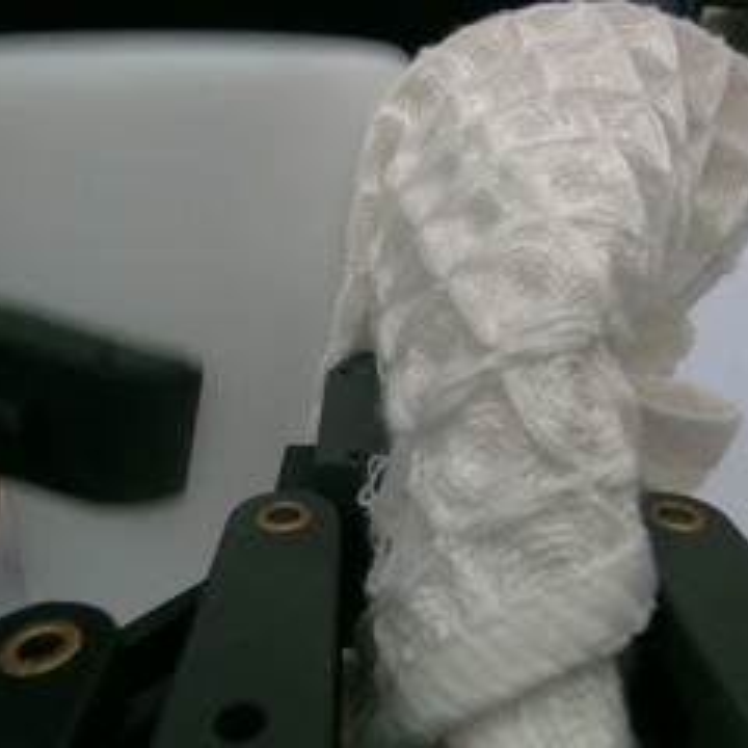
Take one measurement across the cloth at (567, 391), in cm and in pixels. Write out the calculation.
Real span ≈ 6.5 cm
Edges: (331, 340), (733, 427)
Span in the image = √((733 - 331)² + (427 - 340)²) = 411 px
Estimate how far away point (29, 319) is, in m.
0.091
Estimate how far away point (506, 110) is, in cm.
7.6
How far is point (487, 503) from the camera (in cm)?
6.1
